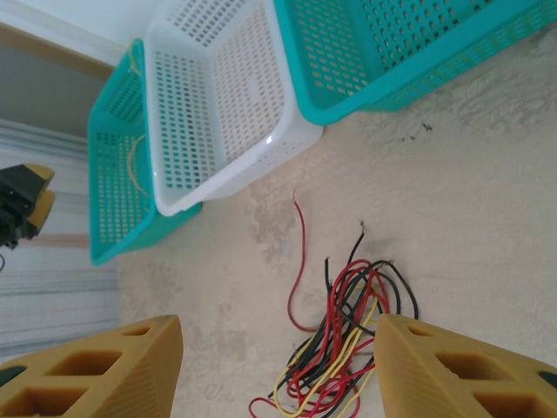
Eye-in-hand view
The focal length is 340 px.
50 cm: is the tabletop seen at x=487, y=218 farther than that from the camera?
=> No
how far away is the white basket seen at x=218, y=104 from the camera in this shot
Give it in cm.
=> Around 56.8 cm.
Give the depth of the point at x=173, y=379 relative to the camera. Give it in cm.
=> The camera is 8.9 cm from the point at x=173, y=379.
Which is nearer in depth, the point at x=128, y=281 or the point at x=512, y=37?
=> I'd say the point at x=512, y=37.
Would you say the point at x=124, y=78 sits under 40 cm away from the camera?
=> No
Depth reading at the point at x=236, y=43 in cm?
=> I'd estimate 55.1 cm.
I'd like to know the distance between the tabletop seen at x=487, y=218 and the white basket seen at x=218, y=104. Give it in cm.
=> They're about 43.3 cm apart.
